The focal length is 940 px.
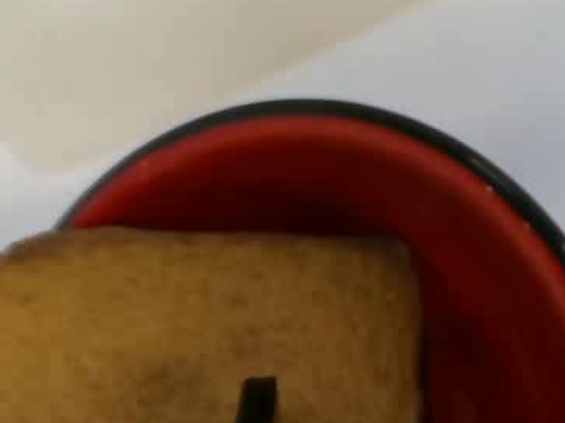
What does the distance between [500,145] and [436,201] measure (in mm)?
41

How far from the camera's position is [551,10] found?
24.2 cm

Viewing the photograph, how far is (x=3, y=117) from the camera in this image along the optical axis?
327mm

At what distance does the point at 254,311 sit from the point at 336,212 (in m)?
0.04

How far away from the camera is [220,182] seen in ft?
0.74

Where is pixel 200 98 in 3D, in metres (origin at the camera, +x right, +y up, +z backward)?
(-0.025, 0.034, -0.289)

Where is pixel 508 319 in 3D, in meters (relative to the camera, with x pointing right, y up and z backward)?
(0.051, -0.025, -0.211)

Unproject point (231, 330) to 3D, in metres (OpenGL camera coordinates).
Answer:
(-0.010, -0.024, -0.190)

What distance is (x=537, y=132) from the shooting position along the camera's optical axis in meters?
0.24

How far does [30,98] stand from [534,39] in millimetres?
170

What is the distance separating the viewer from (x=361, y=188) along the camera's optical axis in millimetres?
219

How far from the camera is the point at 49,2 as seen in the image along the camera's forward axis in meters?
0.33

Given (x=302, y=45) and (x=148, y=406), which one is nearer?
(x=148, y=406)

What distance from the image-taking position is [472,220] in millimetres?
203

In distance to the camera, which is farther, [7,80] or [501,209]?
[7,80]

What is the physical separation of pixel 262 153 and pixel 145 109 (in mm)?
90

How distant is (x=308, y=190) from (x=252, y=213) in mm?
17

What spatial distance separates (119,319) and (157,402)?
0.02m

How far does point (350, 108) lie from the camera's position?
21.3 centimetres

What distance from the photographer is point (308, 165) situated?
0.22 meters

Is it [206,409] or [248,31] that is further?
[248,31]
